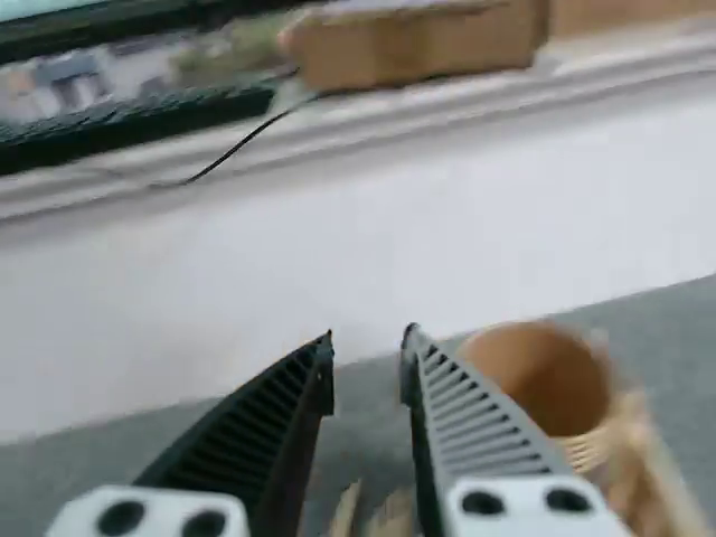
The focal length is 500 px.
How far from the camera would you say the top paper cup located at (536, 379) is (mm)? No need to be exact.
267 millimeters
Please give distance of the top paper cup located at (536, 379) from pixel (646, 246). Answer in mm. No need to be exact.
329 millimeters
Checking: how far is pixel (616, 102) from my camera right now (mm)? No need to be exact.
442 millimeters
